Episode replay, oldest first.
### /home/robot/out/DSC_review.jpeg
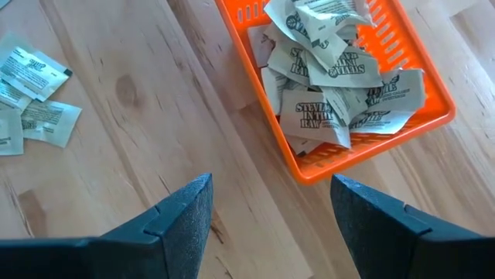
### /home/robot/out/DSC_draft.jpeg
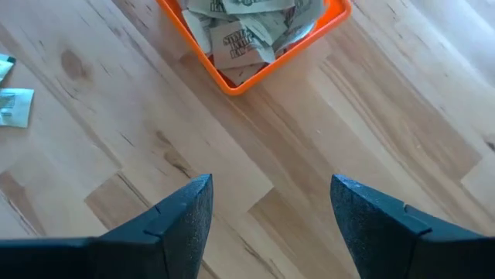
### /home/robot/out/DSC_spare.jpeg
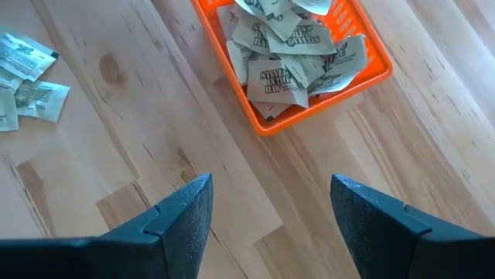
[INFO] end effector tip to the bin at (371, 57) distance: 14.1 cm
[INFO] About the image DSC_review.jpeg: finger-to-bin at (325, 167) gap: 5.6 cm
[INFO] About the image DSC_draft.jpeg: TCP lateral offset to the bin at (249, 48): 1.2 cm left
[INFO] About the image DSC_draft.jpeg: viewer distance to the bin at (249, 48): 19.7 cm
